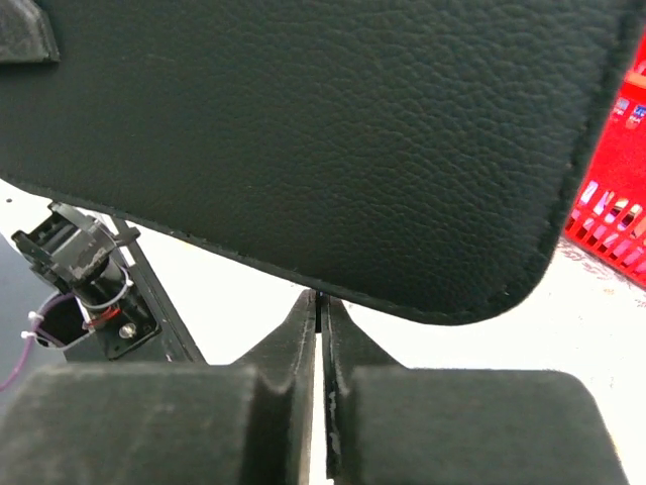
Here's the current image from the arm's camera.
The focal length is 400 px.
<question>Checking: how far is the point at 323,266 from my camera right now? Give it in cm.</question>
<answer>approx. 10.2 cm</answer>
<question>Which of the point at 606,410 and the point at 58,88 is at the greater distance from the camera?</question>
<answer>the point at 606,410</answer>
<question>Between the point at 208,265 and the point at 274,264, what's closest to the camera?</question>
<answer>the point at 274,264</answer>
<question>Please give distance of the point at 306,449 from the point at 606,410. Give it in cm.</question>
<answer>approx. 45.1 cm</answer>
